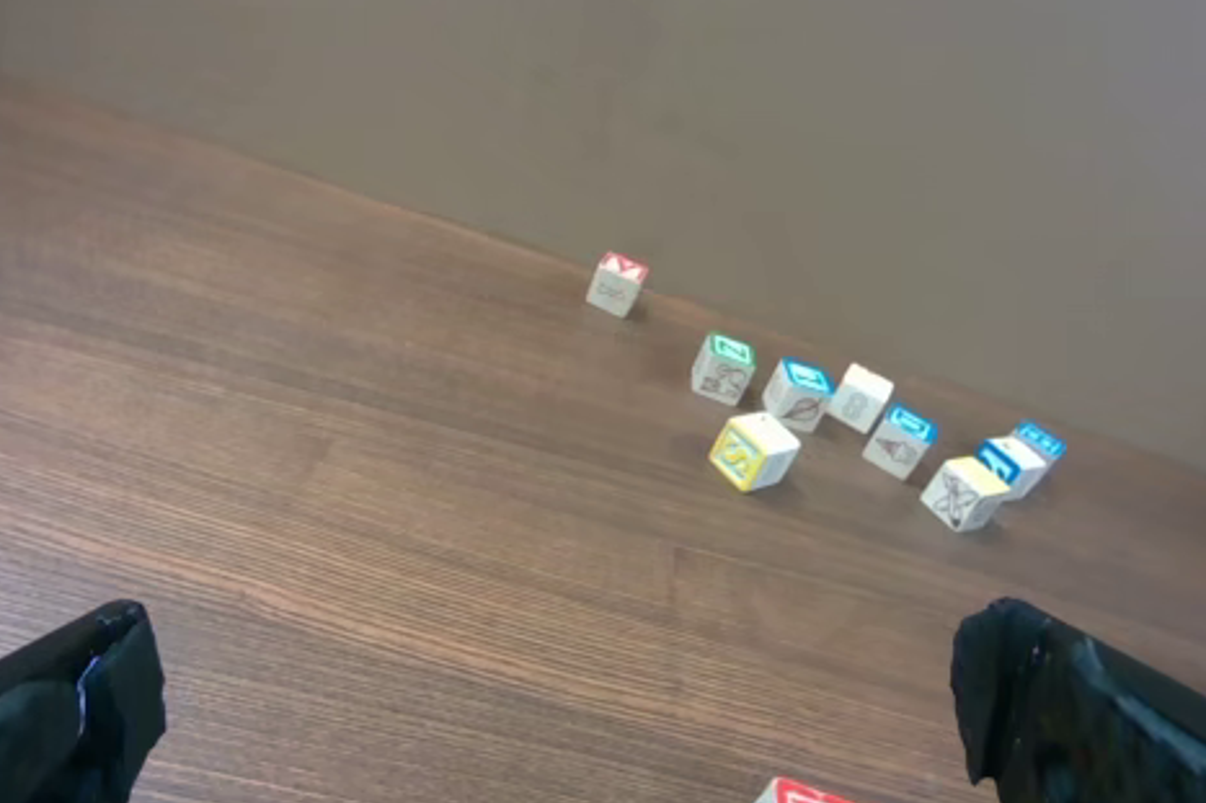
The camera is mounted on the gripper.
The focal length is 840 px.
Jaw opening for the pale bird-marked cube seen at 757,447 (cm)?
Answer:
About 4 cm.
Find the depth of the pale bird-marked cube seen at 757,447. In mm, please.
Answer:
434 mm or so.
